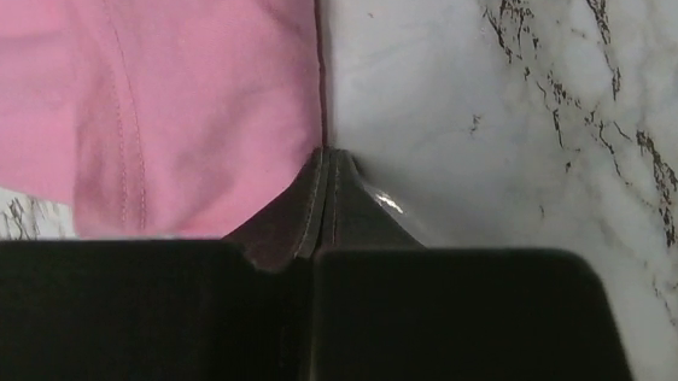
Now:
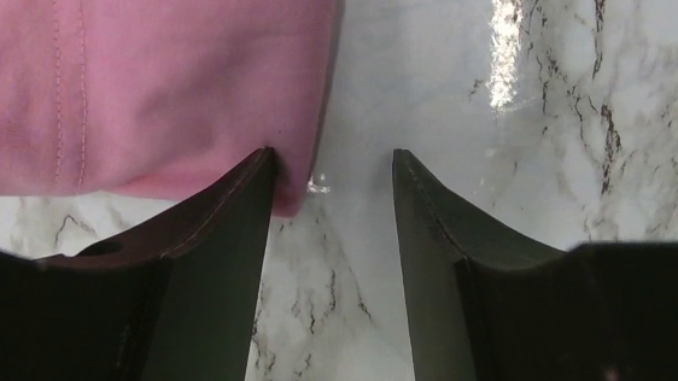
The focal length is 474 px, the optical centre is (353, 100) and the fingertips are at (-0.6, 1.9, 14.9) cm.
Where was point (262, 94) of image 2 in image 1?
[259, 144]
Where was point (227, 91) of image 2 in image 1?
[234, 144]
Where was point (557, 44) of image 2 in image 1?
[558, 64]
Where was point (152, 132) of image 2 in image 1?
[187, 183]
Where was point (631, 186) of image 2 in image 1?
out of view
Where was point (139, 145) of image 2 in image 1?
[179, 195]
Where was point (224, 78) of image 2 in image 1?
[230, 134]
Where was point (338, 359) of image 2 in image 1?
out of view
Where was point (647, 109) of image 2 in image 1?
out of view
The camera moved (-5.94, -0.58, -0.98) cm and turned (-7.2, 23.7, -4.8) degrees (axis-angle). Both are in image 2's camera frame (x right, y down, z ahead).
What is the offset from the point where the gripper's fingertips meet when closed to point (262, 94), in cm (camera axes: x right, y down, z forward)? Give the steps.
Same point in image 1: (259, 144)
Lens distortion: small
With the camera's turn undone = (259, 144) rotated by (7.2, -23.7, 4.8) degrees = (21, 67)
Shift in x = 21 - 262 = -241 px
Pixels from centre = 21 - 353 = -332 px
Depth = (focal length · move right - pixels from centre · move ahead) / shift = (474 · (-5.94) - (-332) · (-0.98)) / (-241) = (-2815.56 - 325.36) / (-241) = -3140.92 / (-241) = 13.0 cm
Right of the camera = (x - centre x) · depth / focal length = (262 - 353) · 13.0 / 474 = -2.5 cm
Down from the camera = (y - centre y) · depth / focal length = (94 - 100) · 13.0 / 474 = -0.2 cm
Offset = (right, down, depth) - fingertips = (-2.5, -0.2, 13.0) - (-0.6, 1.9, 14.9) = (-1.9, -2.1, -1.9) cm
Between the fingers? no
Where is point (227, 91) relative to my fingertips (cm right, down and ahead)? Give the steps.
Same point in image 1: (234, 144)
Lens distortion: small
With the camera's turn undone = (234, 144) rotated by (7.2, -23.7, 4.8) degrees = (-15, 65)
Shift in x = -15 - 227 = -242 px
Pixels from centre = -15 - 353 = -368 px
Depth = (focal length · move right - pixels from centre · move ahead) / shift = (474 · (-5.94) - (-368) · (-0.98)) / (-242) = (-2815.56 - 360.64) / (-242) = -3176.2 / (-242) = 13.1 cm
Right of the camera = (x - centre x) · depth / focal length = (227 - 353) · 13.1 / 474 = -3.5 cm
Down from the camera = (y - centre y) · depth / focal length = (91 - 100) · 13.1 / 474 = -0.2 cm
Offset = (right, down, depth) - fingertips = (-3.5, -0.2, 13.1) - (-0.6, 1.9, 14.9) = (-2.9, -2.1, -1.8) cm
Between the fingers? no
